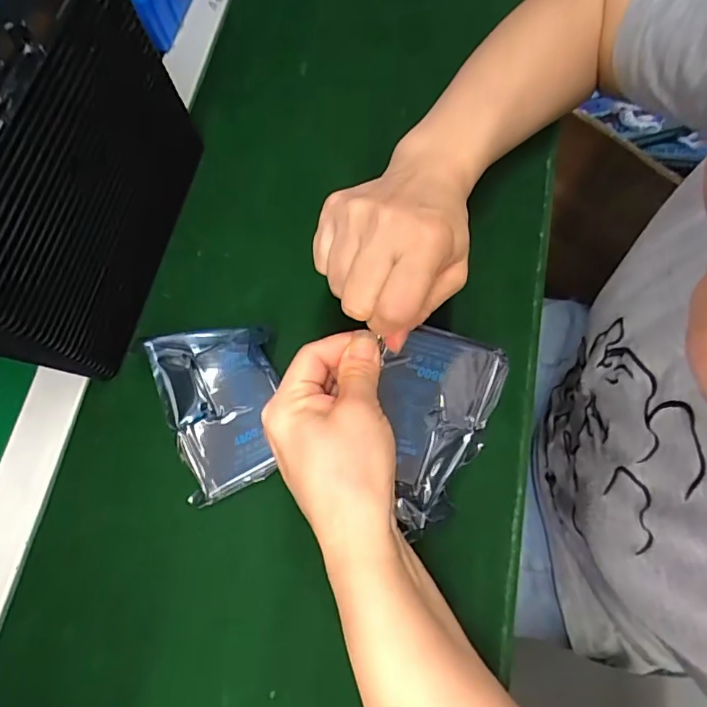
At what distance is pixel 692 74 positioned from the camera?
0.278 m

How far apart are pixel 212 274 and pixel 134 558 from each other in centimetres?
19.8

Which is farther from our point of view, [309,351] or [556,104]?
[556,104]

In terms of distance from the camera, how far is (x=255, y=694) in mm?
306

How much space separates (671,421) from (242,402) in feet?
0.804

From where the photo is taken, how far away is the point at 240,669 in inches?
12.20

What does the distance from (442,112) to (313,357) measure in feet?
0.572

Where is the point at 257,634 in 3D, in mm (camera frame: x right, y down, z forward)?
(-58, 167, 314)

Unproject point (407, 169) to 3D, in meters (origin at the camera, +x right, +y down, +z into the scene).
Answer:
(0.031, -0.106, 0.291)

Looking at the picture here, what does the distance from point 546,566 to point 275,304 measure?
375mm

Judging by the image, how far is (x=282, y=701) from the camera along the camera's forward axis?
1.002 feet

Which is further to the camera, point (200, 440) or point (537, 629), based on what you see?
point (537, 629)

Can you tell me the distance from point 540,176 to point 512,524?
0.808ft

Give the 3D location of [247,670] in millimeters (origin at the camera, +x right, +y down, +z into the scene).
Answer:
(-63, 185, 309)

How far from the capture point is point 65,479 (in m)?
0.343

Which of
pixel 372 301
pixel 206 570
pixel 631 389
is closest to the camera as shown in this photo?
pixel 372 301

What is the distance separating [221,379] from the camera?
1.135 ft

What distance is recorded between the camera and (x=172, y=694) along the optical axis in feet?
1.012

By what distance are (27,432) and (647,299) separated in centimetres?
40.8

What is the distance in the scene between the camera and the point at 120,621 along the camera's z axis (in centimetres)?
31.8

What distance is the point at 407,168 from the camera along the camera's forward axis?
29.2 cm

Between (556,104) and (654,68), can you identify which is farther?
(556,104)

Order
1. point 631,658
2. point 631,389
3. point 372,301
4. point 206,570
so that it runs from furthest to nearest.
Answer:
point 631,658 > point 206,570 > point 631,389 > point 372,301
